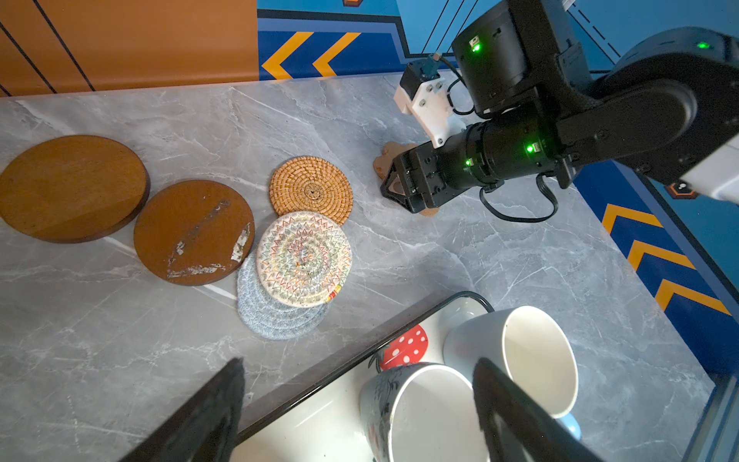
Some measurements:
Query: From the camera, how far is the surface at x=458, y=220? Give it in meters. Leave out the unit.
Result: 0.403
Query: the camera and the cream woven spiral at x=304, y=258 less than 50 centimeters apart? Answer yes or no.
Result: Yes
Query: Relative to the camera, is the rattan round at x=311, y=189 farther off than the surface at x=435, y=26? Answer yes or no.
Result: No
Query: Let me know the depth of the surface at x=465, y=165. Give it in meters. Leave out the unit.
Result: 0.259
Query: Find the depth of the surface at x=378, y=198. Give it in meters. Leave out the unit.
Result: 0.372
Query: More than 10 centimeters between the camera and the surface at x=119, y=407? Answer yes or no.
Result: Yes
